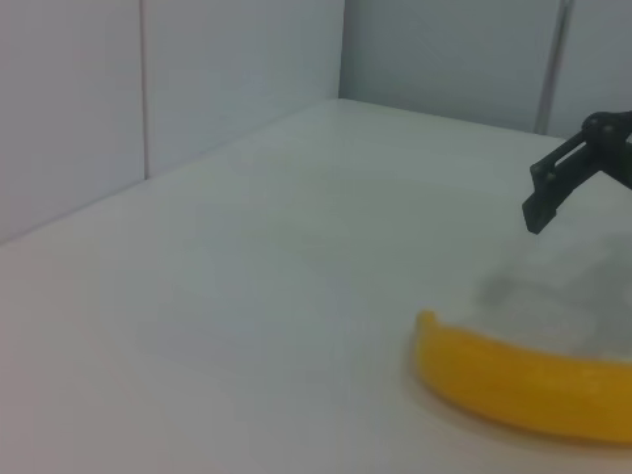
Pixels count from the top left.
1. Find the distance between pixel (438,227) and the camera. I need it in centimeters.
Around 59.7 centimeters.
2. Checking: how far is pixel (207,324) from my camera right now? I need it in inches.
Looks like 17.7 inches.
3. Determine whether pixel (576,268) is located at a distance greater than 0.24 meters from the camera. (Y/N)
Y
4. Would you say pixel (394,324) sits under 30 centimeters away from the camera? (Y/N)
N
